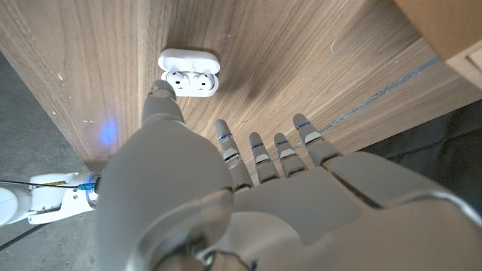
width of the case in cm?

5.4

